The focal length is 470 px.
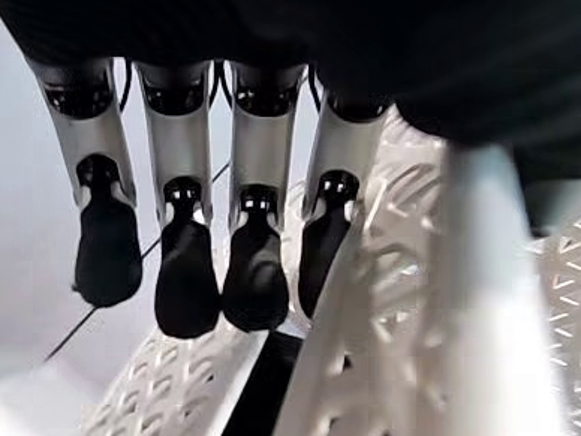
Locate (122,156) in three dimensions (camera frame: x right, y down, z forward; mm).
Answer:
(-45, -16, 123)

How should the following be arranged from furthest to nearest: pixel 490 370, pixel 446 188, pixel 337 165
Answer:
pixel 337 165
pixel 446 188
pixel 490 370

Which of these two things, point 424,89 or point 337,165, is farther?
point 337,165

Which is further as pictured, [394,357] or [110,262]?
[110,262]

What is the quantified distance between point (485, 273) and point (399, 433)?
0.025 m

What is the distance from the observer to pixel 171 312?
0.389 ft

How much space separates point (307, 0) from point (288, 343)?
0.099 m

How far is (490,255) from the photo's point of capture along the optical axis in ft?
0.220

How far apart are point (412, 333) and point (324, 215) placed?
0.054 meters

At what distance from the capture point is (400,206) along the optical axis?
10.4 cm

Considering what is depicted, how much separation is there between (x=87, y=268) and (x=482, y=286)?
0.093 meters

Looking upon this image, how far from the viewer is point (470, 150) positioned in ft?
0.253

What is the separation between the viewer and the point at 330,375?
0.080 meters

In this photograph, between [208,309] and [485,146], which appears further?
[208,309]

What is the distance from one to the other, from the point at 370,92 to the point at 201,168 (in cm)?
7.3

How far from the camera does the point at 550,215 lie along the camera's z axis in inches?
3.53

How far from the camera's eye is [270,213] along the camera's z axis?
131 mm

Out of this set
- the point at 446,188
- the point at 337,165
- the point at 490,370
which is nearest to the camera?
the point at 490,370

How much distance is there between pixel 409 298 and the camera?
0.270 ft

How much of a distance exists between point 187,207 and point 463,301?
3.33 inches

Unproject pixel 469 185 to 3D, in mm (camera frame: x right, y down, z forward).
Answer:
(26, -5, 75)

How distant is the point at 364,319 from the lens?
0.278 feet

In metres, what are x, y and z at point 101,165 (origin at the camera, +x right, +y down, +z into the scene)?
(-0.050, -0.014, 0.119)
